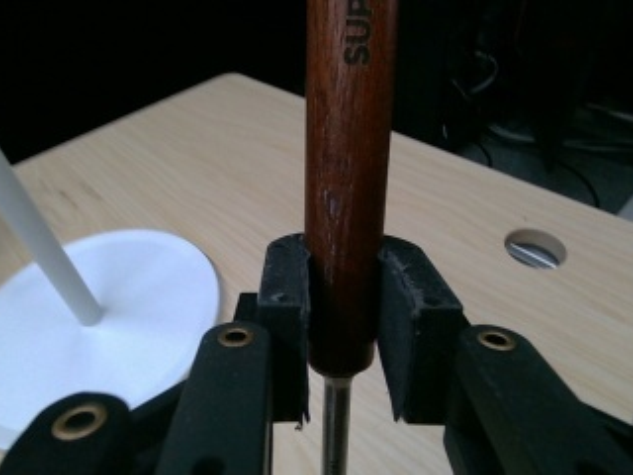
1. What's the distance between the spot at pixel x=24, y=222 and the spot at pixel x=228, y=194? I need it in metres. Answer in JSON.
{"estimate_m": 0.228}
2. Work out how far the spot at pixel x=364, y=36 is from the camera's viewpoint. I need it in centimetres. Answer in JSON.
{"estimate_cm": 7.6}
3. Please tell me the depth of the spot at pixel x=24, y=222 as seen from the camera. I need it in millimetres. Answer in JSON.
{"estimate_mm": 260}
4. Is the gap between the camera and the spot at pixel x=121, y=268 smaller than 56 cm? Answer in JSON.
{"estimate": true}
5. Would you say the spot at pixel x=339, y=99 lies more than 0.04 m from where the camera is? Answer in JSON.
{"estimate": true}
